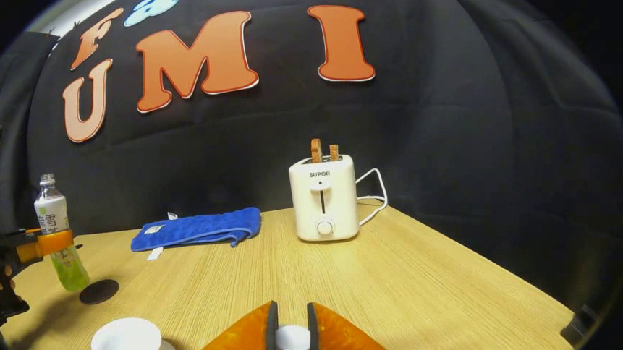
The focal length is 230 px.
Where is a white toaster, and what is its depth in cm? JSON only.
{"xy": [324, 192], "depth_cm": 41.2}
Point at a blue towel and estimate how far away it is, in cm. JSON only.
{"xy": [234, 225], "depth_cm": 53.5}
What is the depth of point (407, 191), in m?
0.653
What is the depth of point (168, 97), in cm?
54.3
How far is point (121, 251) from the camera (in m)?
0.498
